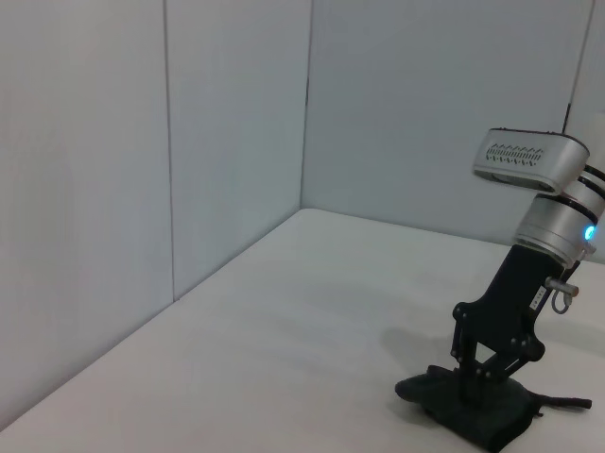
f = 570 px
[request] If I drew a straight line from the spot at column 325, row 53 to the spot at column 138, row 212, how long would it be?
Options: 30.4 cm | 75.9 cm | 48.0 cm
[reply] 48.0 cm
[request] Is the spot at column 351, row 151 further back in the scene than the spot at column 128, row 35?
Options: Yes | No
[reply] Yes
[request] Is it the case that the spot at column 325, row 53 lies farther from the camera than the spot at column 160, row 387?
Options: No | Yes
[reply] Yes
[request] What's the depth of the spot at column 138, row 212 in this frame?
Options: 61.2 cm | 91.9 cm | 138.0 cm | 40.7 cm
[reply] 61.2 cm
